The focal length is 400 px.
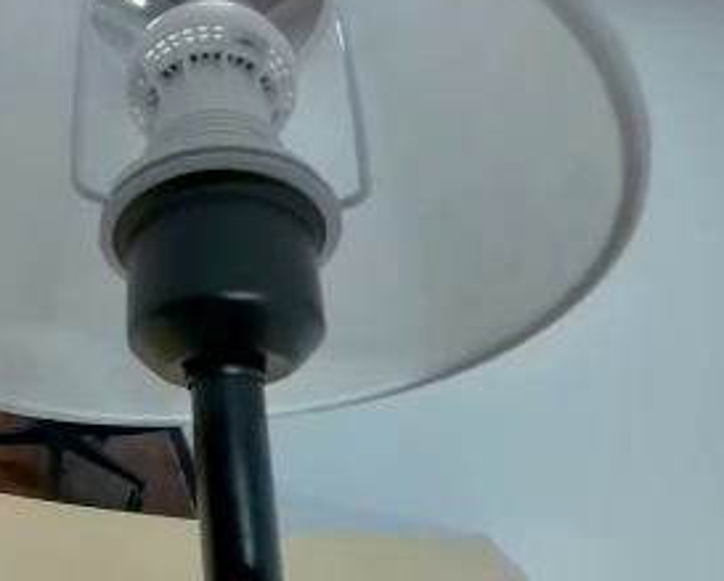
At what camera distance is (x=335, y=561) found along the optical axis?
1.070 feet

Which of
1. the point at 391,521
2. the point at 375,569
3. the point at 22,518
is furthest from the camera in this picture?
the point at 391,521

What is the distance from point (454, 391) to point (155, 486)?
1.123 metres

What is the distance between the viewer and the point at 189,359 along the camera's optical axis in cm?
8.6

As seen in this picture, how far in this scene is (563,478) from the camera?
25.06 inches

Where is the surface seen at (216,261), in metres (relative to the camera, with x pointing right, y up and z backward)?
(-0.032, 0.007, -0.087)

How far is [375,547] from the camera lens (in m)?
0.394

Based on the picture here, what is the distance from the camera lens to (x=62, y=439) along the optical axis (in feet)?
3.421

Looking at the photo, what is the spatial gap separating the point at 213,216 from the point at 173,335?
3.0 cm

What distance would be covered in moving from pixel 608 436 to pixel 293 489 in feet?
2.552

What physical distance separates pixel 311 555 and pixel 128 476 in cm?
114.8

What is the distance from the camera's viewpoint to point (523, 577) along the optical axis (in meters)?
0.569

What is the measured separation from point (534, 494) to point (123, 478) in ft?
4.085

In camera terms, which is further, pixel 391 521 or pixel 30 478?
pixel 30 478

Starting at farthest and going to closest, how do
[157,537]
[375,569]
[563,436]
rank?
1. [563,436]
2. [375,569]
3. [157,537]

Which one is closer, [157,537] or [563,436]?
[157,537]

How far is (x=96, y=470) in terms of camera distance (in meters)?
1.157

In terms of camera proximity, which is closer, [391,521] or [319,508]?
[391,521]

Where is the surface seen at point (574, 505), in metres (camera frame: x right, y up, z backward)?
(0.380, -0.336, -0.603)

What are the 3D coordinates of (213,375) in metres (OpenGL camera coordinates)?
(-0.034, -0.019, -0.086)

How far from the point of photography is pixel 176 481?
1.305 meters

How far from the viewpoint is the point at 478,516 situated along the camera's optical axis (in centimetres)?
68.5

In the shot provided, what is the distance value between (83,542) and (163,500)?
125.8 centimetres
